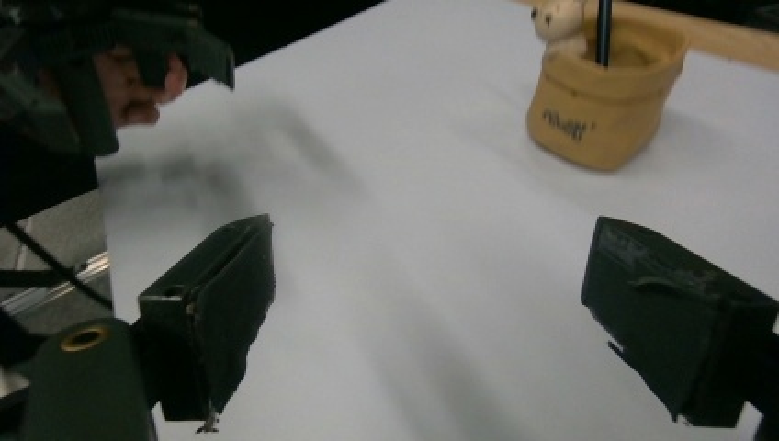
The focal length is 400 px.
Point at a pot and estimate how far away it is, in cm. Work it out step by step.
Location: (603, 90)
Edge pixels: (543, 61), (661, 111)
Apparent size = sqrt((661 - 543)^2 + (111 - 61)^2) = 128 px
Actual size: about 7.7 cm
Distance = focal length * actual size / apparent size = 400 * 7.7 / 128 = 24.1 cm
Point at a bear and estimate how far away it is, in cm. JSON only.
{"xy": [561, 22], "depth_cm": 22.9}
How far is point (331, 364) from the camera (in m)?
0.218
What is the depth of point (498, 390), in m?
0.193
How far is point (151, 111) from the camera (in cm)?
30.0
